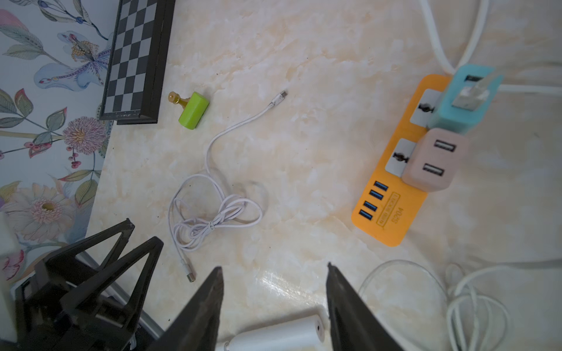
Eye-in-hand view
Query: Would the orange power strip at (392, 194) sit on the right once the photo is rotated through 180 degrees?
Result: No
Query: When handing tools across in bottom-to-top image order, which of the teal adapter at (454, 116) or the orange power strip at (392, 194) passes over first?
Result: The orange power strip
